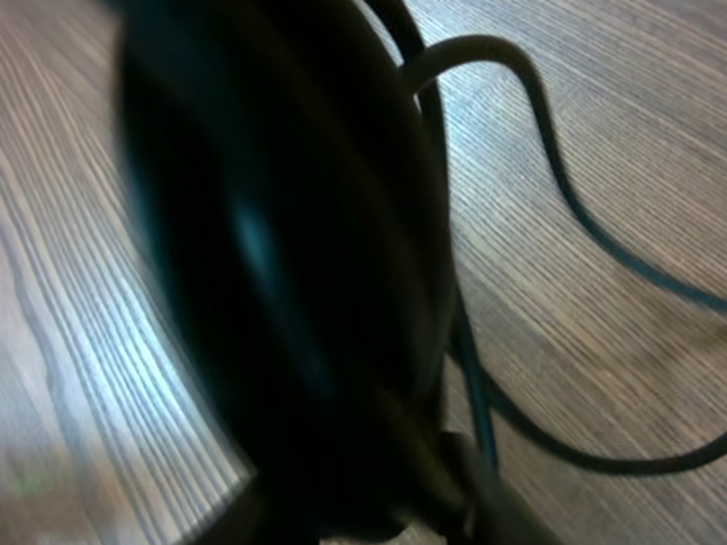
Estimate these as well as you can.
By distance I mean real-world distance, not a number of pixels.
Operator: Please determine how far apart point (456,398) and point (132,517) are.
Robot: The real-world distance between point (456,398) and point (132,517) is approximately 20.6 centimetres.
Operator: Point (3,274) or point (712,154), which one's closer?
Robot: For point (712,154) versus point (3,274), closer to the camera is point (712,154).
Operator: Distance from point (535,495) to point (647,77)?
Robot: The estimated distance from point (535,495) to point (647,77) is 19.7 centimetres.
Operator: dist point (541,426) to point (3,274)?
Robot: Point (3,274) lies at a distance from point (541,426) of about 38.8 centimetres.
